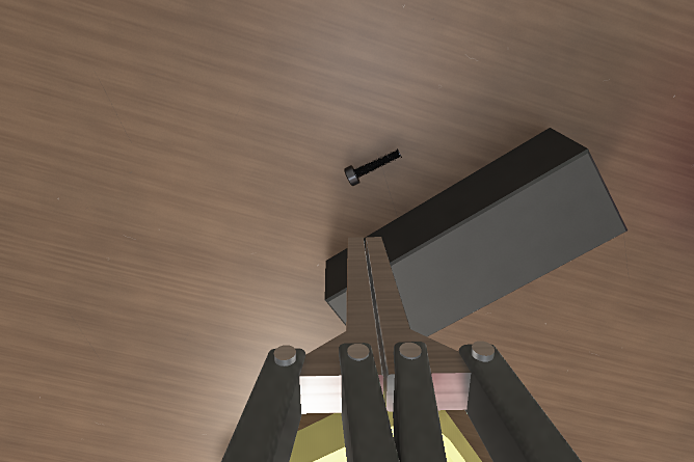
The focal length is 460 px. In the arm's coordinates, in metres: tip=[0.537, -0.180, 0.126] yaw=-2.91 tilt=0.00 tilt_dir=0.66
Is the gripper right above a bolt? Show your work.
Bolt: at (369, 167)
Going straight down, the gripper lands at: (350, 145)
Gap right in the picture ≈ 0.011 m
Gap up in the picture ≈ -0.011 m
Picture right, in the arm's axes = (cos(yaw), sin(yaw)) = (cos(-2.91), sin(-2.91)) = (-0.973, -0.230)
Picture up, in the arm's axes = (-sin(yaw), cos(yaw)) = (0.230, -0.973)
Move = gap right × picture right + gap up × picture up = 0.011 × (-0.973, -0.230) + (-0.011) × (0.230, -0.973) = (-0.013, 0.008) m
Goal = tip + move = (0.537, -0.180) + (-0.013, 0.008) = (0.524, -0.172) m
Length of the move = √((-0.013)² + 0.008²) = 0.015 m
Lined up (within 0.02 m)? 0.015 < 0.02, so yes
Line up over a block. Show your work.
Block: at (491, 233)
Going straight down, the gripper lands at: (350, 145)
Gap right in the picture ≈ 0.071 m
Gap up in the picture ≈ -0.034 m
Picture right, in the arm's axes = (cos(yaw), sin(yaw)) = (cos(-2.91), sin(-2.91)) = (-0.973, -0.230)
Picture up, in the arm's axes = (-sin(yaw), cos(yaw)) = (0.230, -0.973)
Move = gap right × picture right + gap up × picture up = 0.071 × (-0.973, -0.230) + (-0.034) × (0.230, -0.973) = (-0.077, 0.017) m
Goal = tip + move = (0.537, -0.180) + (-0.077, 0.017) = (0.460, -0.163) m
Length of the move = √((-0.077)² + 0.017²) = 0.079 m
Lined up to begin with (within 0.02 m)? 0.079 ≥ 0.02, so no
